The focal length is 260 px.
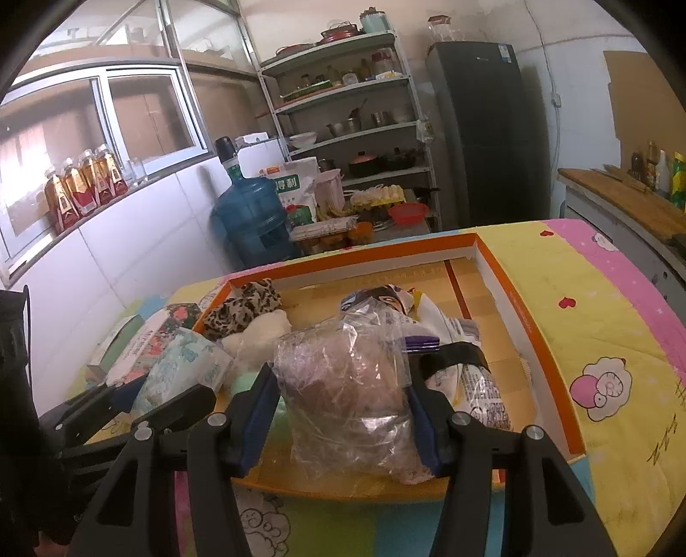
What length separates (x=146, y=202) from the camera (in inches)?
23.82

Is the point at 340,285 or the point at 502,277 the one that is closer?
the point at 502,277

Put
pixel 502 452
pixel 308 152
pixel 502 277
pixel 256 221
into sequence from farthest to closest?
pixel 308 152, pixel 256 221, pixel 502 277, pixel 502 452

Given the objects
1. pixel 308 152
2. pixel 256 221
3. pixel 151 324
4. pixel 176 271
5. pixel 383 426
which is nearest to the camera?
pixel 383 426

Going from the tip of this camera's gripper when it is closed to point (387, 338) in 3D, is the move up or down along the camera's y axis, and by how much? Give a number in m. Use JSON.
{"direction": "up", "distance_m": 0.020}

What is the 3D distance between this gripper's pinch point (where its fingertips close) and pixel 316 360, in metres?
0.03

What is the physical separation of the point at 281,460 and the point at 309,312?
146mm

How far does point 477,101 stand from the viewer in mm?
1091

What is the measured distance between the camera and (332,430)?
0.314ft

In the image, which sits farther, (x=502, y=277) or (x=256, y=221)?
(x=256, y=221)

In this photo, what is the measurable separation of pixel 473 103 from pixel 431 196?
0.77 metres

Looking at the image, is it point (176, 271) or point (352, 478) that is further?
point (176, 271)

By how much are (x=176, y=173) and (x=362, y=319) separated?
3.179 ft

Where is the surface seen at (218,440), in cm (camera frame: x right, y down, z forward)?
(-3.7, 4.3, 6.6)

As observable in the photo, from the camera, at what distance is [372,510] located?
0.11m

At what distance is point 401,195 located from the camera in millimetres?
1290

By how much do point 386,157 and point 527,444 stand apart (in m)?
1.97

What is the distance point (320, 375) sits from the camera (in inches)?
3.89

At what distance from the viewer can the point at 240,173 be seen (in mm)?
871

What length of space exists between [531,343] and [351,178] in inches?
74.13

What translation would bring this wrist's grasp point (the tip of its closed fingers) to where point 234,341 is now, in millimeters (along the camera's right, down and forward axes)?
(-83, -4, 62)

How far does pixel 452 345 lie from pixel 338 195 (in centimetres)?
136.6

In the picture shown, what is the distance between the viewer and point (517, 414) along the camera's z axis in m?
0.12

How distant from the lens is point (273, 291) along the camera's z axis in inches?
9.25

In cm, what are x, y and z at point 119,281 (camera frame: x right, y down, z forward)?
(-57.9, -4.8, 51.1)

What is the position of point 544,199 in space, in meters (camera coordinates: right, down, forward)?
(1.503, -0.739, 1.392)

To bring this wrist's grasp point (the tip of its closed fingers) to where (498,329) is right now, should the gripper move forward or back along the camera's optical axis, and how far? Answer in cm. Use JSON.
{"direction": "forward", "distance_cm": 4.1}
